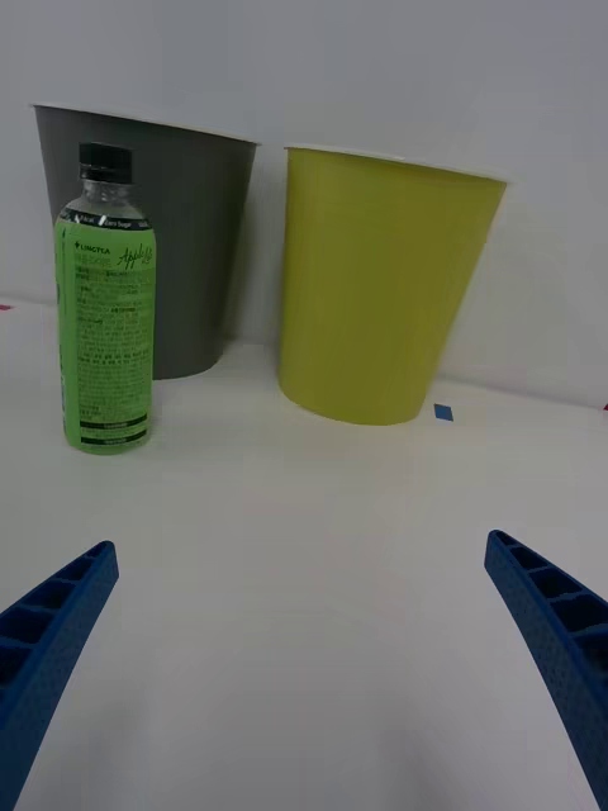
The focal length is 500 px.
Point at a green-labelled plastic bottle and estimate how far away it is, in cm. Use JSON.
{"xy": [104, 257], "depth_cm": 30.1}
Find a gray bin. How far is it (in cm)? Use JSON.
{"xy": [195, 198], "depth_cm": 41.9}
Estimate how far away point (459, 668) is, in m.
0.247
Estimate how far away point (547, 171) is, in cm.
51.9
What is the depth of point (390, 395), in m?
0.470
